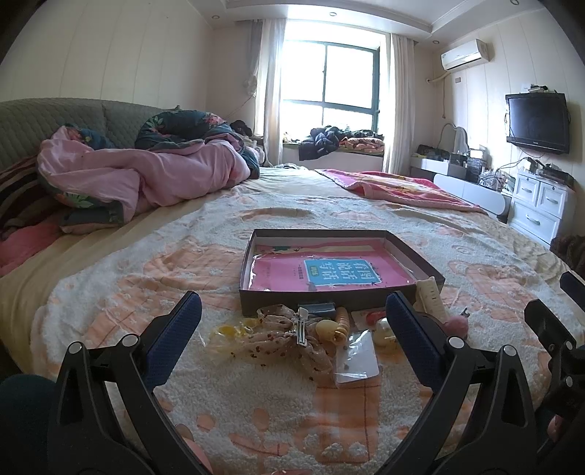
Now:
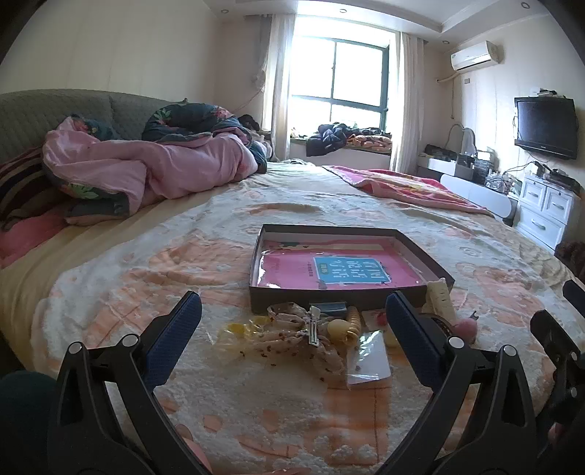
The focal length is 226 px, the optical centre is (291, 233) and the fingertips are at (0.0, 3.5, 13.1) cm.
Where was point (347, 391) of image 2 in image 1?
[336, 389]
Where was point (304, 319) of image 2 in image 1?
[292, 320]
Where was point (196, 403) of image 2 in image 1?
[190, 403]
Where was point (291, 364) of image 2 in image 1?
[280, 364]
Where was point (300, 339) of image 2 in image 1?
[289, 340]
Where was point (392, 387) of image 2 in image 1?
[381, 385]
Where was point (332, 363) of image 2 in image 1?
[321, 363]
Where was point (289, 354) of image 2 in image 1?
[278, 354]
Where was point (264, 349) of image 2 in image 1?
[254, 349]
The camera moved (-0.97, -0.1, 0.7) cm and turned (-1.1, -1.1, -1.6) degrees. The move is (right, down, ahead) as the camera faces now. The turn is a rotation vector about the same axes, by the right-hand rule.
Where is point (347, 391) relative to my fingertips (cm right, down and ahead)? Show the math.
In image 1: (336, 389)
Lens distortion: too large to triangulate
Depth ≈ 16.5 cm
Right of the camera ≈ 5.1 cm
Down from the camera ≈ 14.5 cm
Offset = (right, down, depth) − fingertips = (5.1, 14.5, 16.5) − (0.0, 3.5, 13.1) = (5.1, 11.0, 3.4) cm
If I closed now, would that point be between the fingertips? no
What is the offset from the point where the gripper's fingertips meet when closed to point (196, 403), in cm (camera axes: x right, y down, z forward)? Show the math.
In image 1: (190, 403)
Lens distortion: too large to triangulate
Depth ≈ 14.0 cm
Right of the camera ≈ -8.2 cm
Down from the camera ≈ 14.7 cm
Offset = (right, down, depth) − fingertips = (-8.2, 14.7, 14.0) − (0.0, 3.5, 13.1) = (-8.2, 11.2, 0.9) cm
If I closed now, would that point be between the fingertips? no
